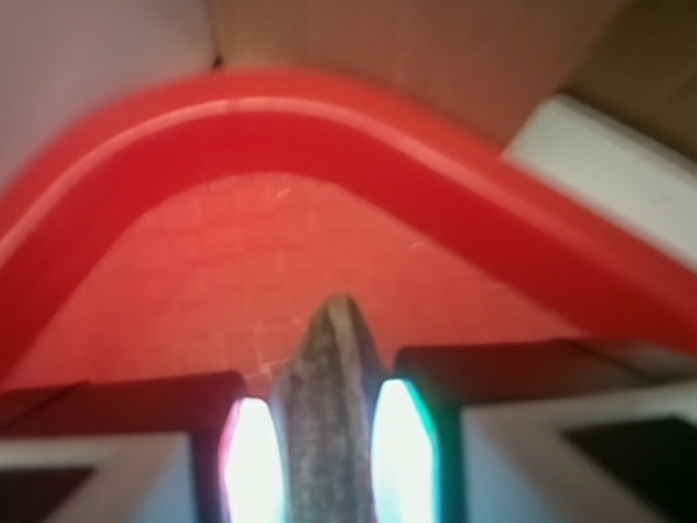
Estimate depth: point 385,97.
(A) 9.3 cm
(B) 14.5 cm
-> (A) 9.3 cm
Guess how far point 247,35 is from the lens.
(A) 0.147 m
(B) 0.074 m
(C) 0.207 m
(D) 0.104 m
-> (D) 0.104 m
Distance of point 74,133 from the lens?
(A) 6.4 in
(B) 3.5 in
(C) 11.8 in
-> (B) 3.5 in
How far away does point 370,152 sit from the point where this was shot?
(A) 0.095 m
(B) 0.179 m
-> (A) 0.095 m
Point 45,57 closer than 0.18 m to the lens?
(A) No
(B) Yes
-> (B) Yes
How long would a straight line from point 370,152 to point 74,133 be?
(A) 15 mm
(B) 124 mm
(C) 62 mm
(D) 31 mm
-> (C) 62 mm
